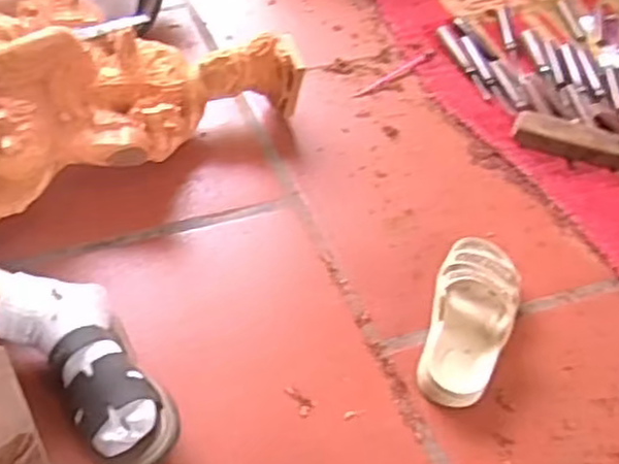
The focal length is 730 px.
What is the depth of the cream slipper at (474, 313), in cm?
84.8
